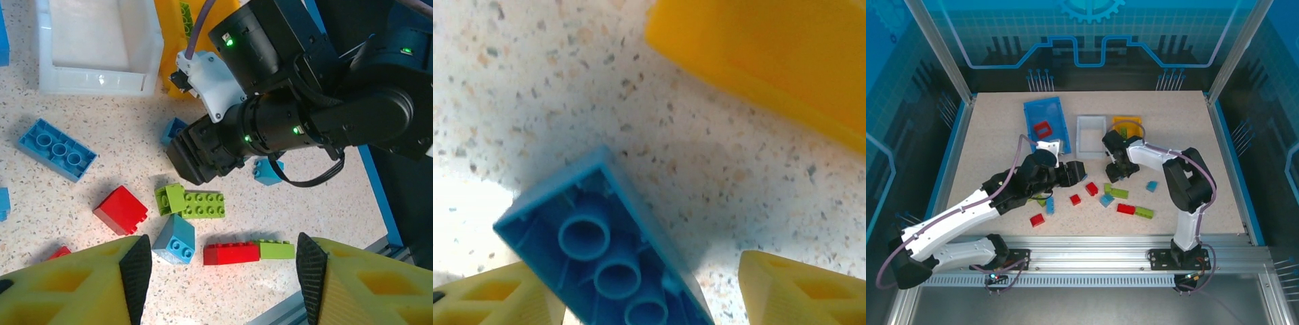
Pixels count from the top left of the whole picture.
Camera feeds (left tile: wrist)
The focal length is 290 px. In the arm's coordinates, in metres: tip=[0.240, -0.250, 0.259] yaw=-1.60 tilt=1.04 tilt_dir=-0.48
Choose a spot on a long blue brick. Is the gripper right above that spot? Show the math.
Long blue brick: at (55, 149)
Spot straight below the gripper: (70, 264)
Error right in the picture ≈ -0.038 m
Error up in the picture ≈ 0.104 m
Picture right, in the arm's axes = (cos(yaw), sin(yaw)) = (cos(-1.60), sin(-1.60)) = (-0.029, -1.000)
Picture up, in the arm's axes = (-sin(yaw), cos(yaw)) = (1.000, -0.029)
Move = error right × picture right + error up × picture up = -0.038 × (-0.029, -1.000) + 0.104 × (1.000, -0.029) = (0.105, 0.035) m
Goal = tip + move = (0.240, -0.250) + (0.105, 0.035) = (0.345, -0.215) m
Length of the move = √(0.105² + 0.035²) = 0.111 m
Lined up (within 0.02 m)? 0.111 ≥ 0.02, so no
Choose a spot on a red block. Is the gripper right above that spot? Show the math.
Red block: at (120, 208)
Spot straight below the gripper: (70, 264)
Error right in the picture ≈ 0.029 m
Error up in the picture ≈ 0.052 m
Picture right, in the arm's axes = (cos(yaw), sin(yaw)) = (cos(-1.60), sin(-1.60)) = (-0.029, -1.000)
Picture up, in the arm's axes = (-sin(yaw), cos(yaw)) = (1.000, -0.029)
Move = error right × picture right + error up × picture up = 0.029 × (-0.029, -1.000) + 0.052 × (1.000, -0.029) = (0.051, -0.031) m
Goal = tip + move = (0.240, -0.250) + (0.051, -0.031) = (0.291, -0.281) m
Length of the move = √(0.051² + (-0.031)²) = 0.060 m
Lined up (within 0.02 m)? 0.060 ≥ 0.02, so no
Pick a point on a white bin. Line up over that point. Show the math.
White bin: at (93, 81)
Spot straight below the gripper: (70, 264)
Error right in the picture ≈ -0.021 m, after correcting for the viewing angle (in raw pixels, the point is right of the landing spot)
Error up in the picture ≈ 0.176 m
Picture right, in the arm's axes = (cos(yaw), sin(yaw)) = (cos(-1.60), sin(-1.60)) = (-0.029, -1.000)
Picture up, in the arm's axes = (-sin(yaw), cos(yaw)) = (1.000, -0.029)
Move = error right × picture right + error up × picture up = -0.021 × (-0.029, -1.000) + 0.176 × (1.000, -0.029) = (0.177, 0.016) m
Goal = tip + move = (0.240, -0.250) + (0.177, 0.016) = (0.417, -0.234) m
Length of the move = √(0.177² + 0.016²) = 0.178 m
Lined up already (within 0.02 m)? 0.178 ≥ 0.02, so no
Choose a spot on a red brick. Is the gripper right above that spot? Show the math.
Red brick: at (232, 252)
Spot straight below the gripper: (70, 264)
Error right in the picture ≈ 0.169 m
Error up in the picture ≈ 0.018 m
Picture right, in the arm's axes = (cos(yaw), sin(yaw)) = (cos(-1.60), sin(-1.60)) = (-0.029, -1.000)
Picture up, in the arm's axes = (-sin(yaw), cos(yaw)) = (1.000, -0.029)
Move = error right × picture right + error up × picture up = 0.169 × (-0.029, -1.000) + 0.018 × (1.000, -0.029) = (0.013, -0.170) m
Goal = tip + move = (0.240, -0.250) + (0.013, -0.170) = (0.253, -0.420) m
Length of the move = √(0.013² + (-0.170)²) = 0.170 m
Lined up (within 0.02 m)? 0.170 ≥ 0.02, so no
